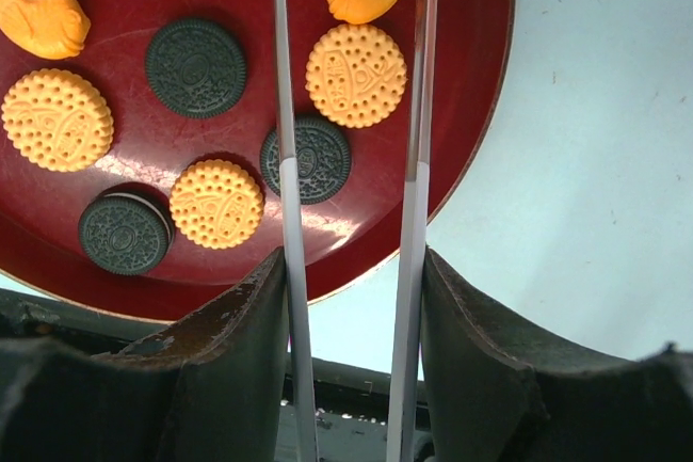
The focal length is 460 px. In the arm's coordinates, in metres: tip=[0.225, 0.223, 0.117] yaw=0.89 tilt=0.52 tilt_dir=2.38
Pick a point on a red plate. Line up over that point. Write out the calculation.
Red plate: at (5, 206)
Going straight down, the gripper lands at: (348, 174)
Error right in the picture ≈ -0.180 m
Error up in the picture ≈ -0.018 m
Picture right, in the arm's axes = (cos(yaw), sin(yaw)) = (cos(0.89), sin(0.89)) = (0.629, 0.777)
Picture up, in the arm's axes = (-sin(yaw), cos(yaw)) = (-0.777, 0.629)
Move = error right · picture right + error up · picture up = -0.180 · (0.629, 0.777) + (-0.018) · (-0.777, 0.629) = (-0.099, -0.151) m
Goal = tip + move = (0.225, 0.223) + (-0.099, -0.151) = (0.126, 0.072) m
Length of the move = √((-0.099)² + (-0.151)²) = 0.181 m
Lined up before the move (within 0.02 m)? 0.181 ≥ 0.02, so no
